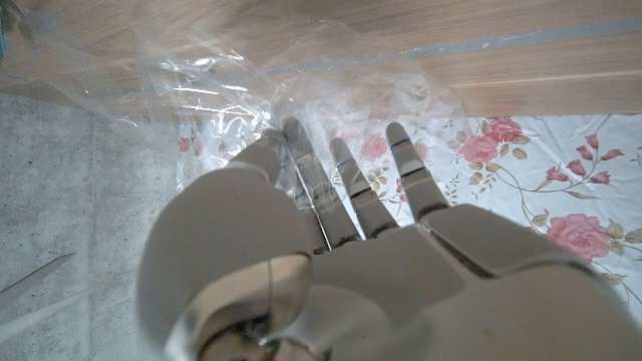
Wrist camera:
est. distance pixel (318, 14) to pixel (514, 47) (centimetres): 19
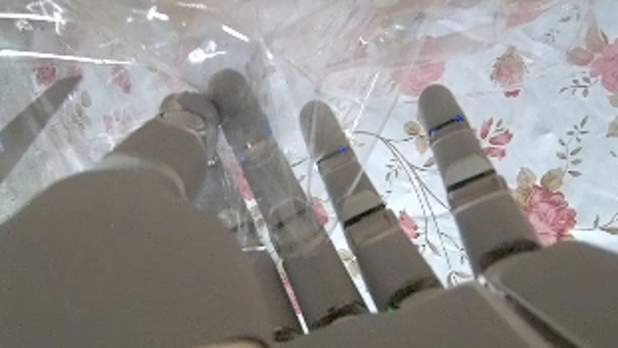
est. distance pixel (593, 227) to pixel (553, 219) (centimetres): 4
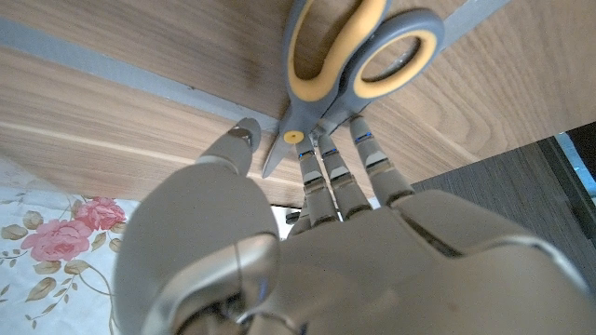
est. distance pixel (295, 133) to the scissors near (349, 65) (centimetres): 6
